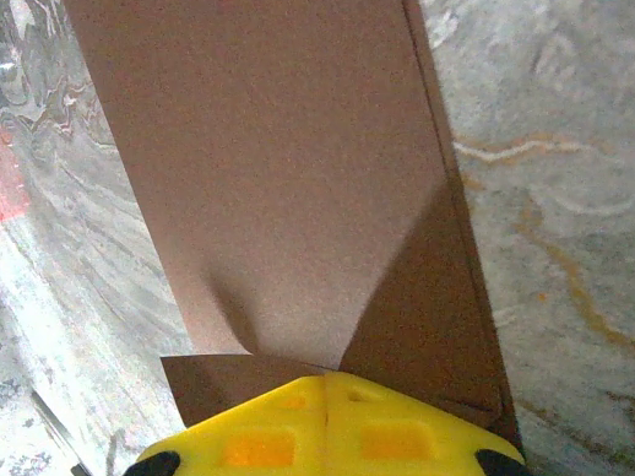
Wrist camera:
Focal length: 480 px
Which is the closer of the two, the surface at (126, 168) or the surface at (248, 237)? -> the surface at (248, 237)
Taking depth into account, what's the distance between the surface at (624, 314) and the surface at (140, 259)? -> 13.4 centimeters
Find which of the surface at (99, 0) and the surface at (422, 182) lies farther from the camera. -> the surface at (99, 0)
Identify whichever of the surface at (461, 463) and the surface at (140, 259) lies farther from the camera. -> the surface at (140, 259)
